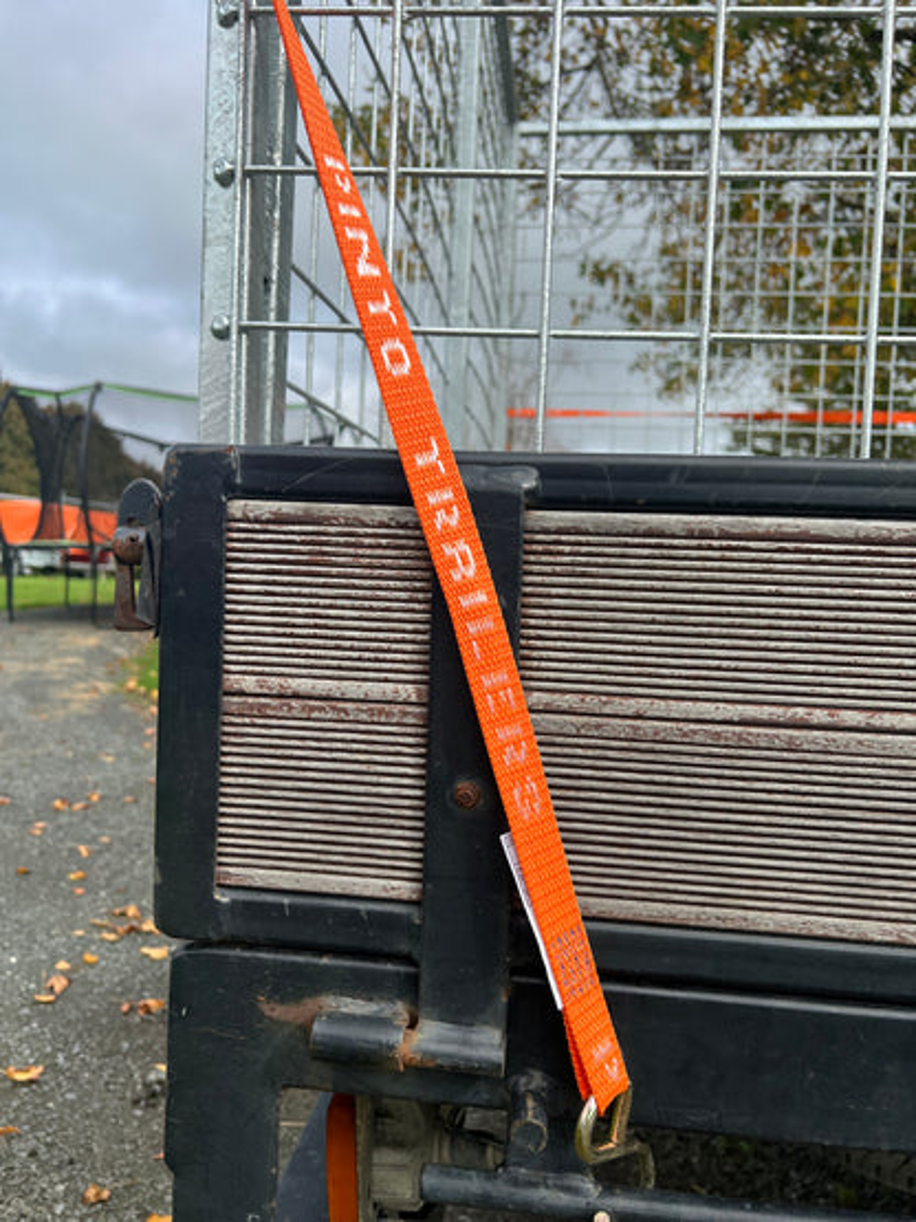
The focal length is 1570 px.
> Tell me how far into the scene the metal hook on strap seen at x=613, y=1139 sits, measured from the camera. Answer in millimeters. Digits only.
955
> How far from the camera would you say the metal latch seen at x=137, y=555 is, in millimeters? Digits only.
1022
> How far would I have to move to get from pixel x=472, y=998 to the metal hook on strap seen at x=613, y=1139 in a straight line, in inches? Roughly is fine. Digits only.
5
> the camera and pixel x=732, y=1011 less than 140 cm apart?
yes
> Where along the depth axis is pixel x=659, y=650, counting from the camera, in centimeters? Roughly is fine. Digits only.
96
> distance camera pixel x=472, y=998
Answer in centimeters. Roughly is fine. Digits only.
98
